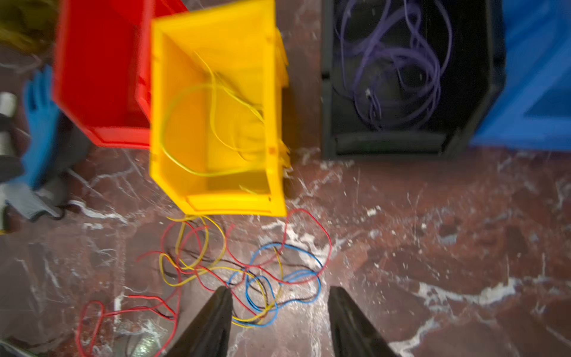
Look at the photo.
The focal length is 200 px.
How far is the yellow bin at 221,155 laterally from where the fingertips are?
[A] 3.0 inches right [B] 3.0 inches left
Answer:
B
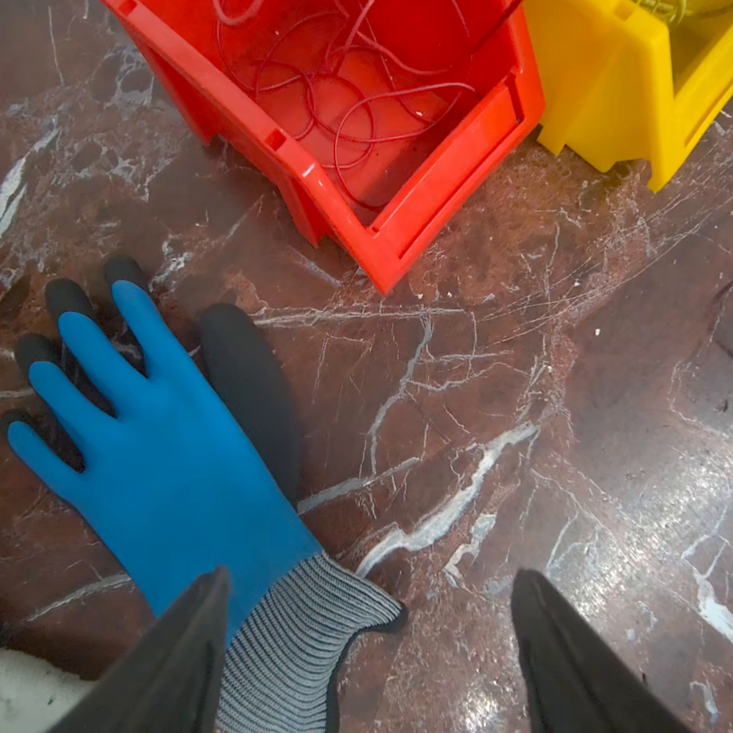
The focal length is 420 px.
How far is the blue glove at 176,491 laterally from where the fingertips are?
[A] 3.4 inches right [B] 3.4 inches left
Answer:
B
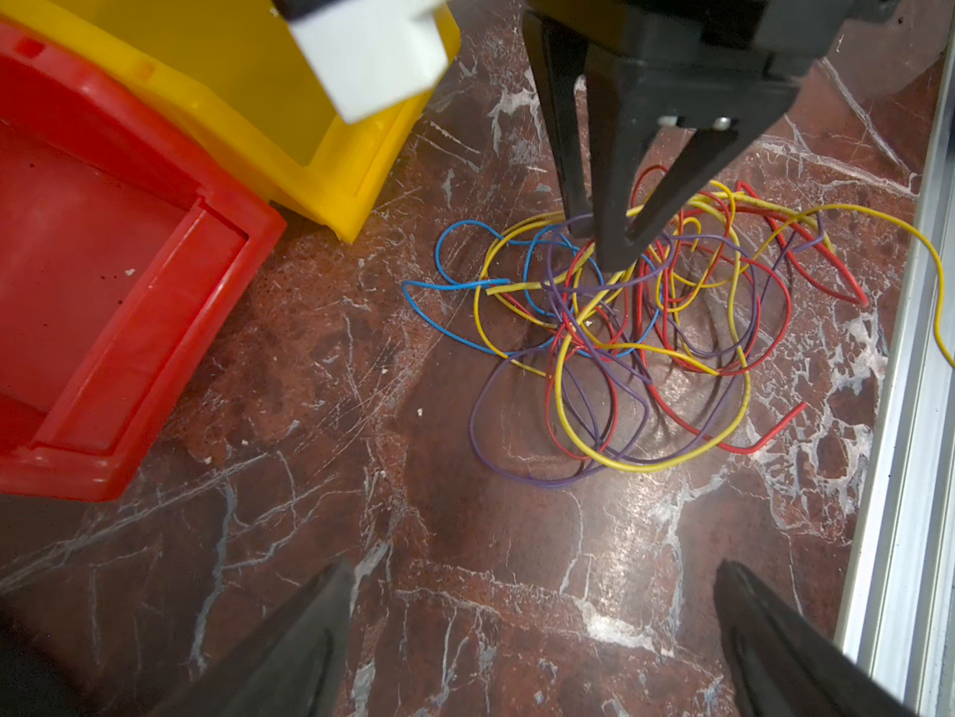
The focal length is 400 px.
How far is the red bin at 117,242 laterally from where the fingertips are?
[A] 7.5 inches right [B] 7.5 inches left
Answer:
B
